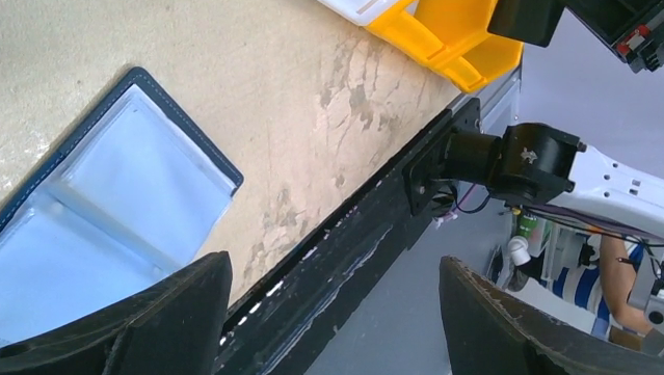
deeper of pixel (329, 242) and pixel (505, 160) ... pixel (505, 160)
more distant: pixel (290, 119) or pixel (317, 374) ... pixel (317, 374)
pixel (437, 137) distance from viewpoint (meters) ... 0.526
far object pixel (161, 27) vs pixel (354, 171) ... pixel (354, 171)
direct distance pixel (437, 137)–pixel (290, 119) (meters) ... 0.245
